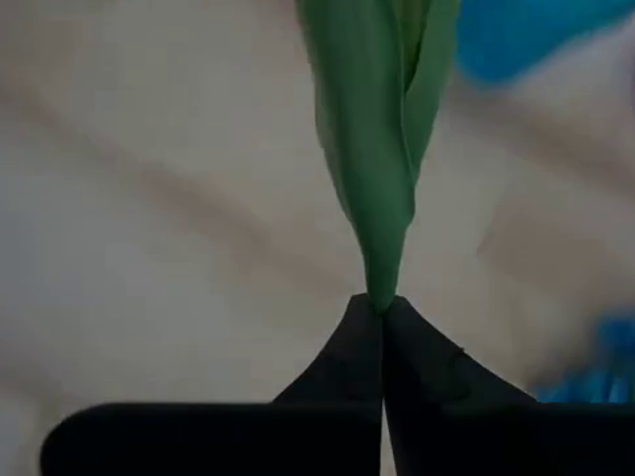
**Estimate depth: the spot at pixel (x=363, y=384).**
0.062 meters

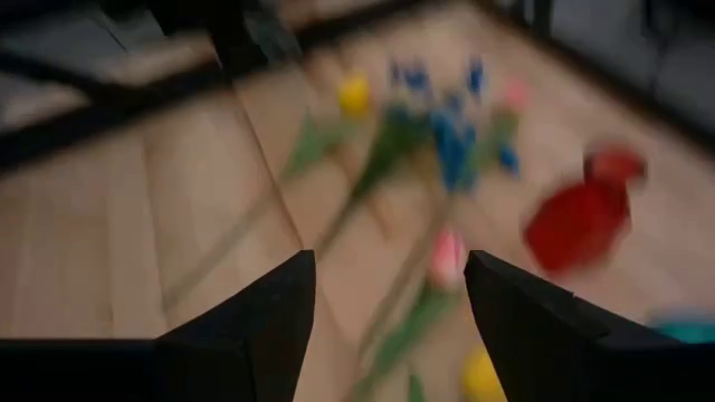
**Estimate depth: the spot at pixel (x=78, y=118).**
0.476 meters

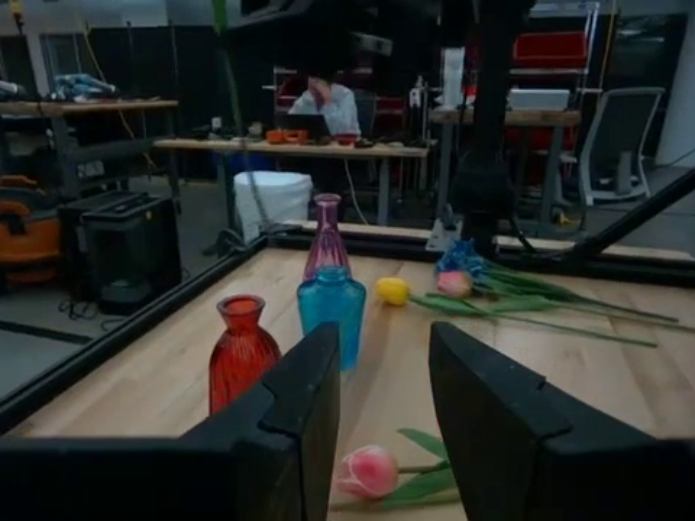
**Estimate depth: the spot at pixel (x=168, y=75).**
4.752 meters

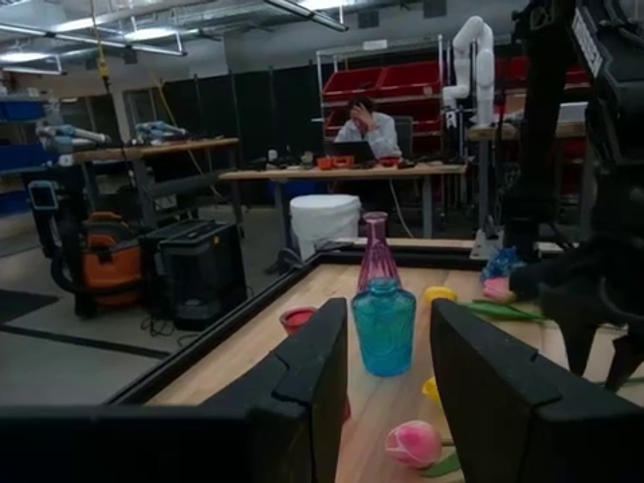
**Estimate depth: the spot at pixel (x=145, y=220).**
3.566 meters

